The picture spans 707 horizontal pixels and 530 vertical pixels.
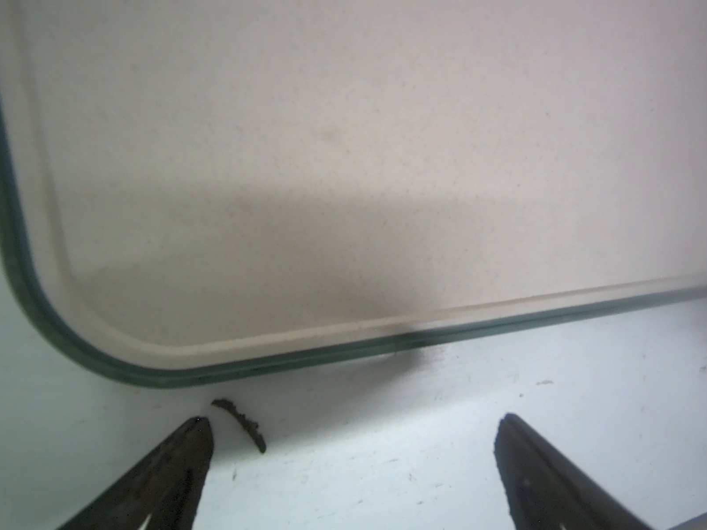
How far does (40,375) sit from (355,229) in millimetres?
97

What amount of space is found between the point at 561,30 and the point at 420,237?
88 mm

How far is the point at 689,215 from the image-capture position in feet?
0.463

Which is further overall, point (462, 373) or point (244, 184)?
point (462, 373)

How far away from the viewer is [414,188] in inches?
4.00

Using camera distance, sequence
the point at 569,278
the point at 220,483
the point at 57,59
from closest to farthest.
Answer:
1. the point at 57,59
2. the point at 220,483
3. the point at 569,278

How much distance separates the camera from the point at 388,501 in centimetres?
12.3

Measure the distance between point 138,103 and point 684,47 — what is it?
0.208m

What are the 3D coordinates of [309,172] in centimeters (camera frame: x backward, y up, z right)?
(-9.2, 2.7, -1.3)

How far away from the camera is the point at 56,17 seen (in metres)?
0.071

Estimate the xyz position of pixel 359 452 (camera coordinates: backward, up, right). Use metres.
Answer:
(-0.115, -0.067, 0.003)

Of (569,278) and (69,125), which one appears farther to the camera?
(569,278)

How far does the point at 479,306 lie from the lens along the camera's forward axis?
0.117 meters

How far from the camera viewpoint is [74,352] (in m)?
0.084

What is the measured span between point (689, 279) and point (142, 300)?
241 millimetres

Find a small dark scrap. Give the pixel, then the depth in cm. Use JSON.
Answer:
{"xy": [244, 422], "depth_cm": 10.0}

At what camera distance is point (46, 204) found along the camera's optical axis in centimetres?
7.7

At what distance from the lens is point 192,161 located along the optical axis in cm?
8.3
